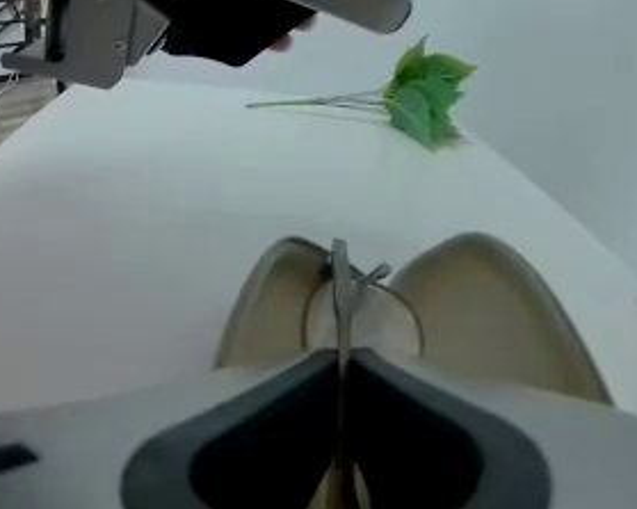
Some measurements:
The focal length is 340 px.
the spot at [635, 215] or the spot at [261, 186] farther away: spot at [635, 215]
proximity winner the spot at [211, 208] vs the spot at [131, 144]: spot at [211, 208]
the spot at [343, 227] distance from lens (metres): 0.277
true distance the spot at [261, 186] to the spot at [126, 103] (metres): 0.242
